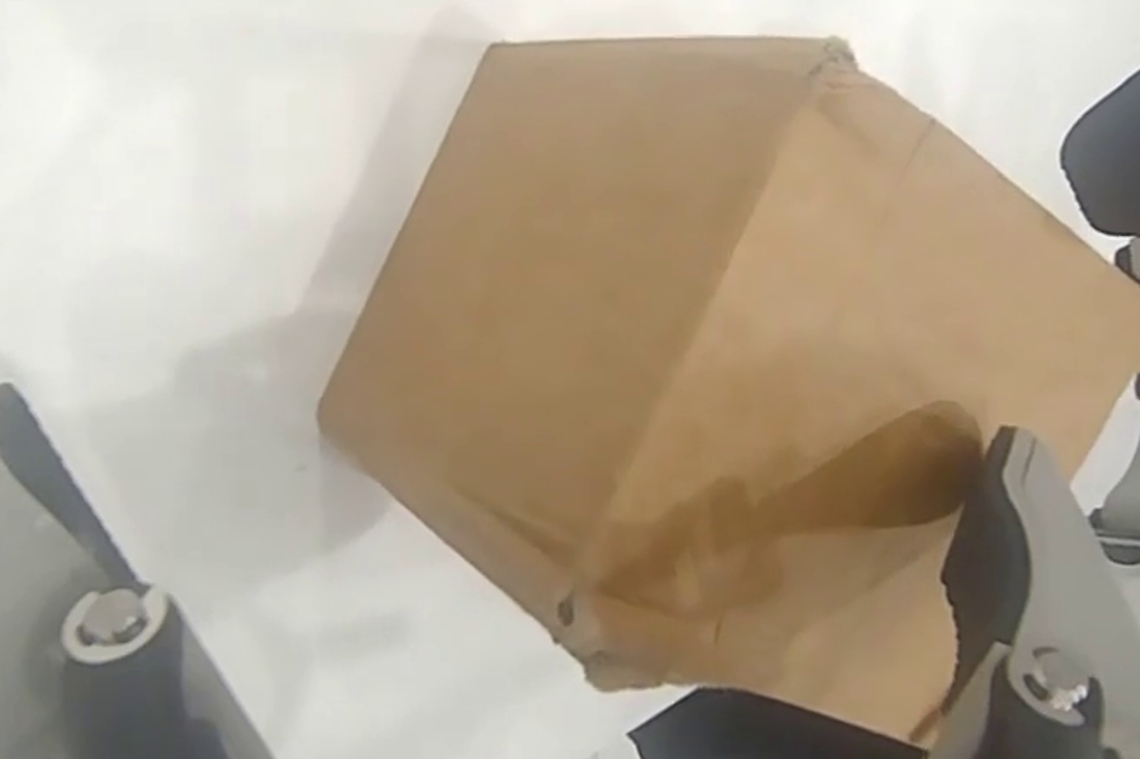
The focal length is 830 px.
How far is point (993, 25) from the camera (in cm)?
24.8
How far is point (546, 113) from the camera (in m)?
0.13
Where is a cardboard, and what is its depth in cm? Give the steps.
Position in the image: (699, 330)
Opposite edges: (563, 644), (887, 87)
Size in pixels = sqrt((887 - 563)^2 + (644 - 87)^2) = 644 px
Real size: about 7.9 cm
Distance from the camera = focal length * real size / size in pixels = 830 * 7.9 / 644 = 10.2 cm
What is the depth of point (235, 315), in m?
0.14
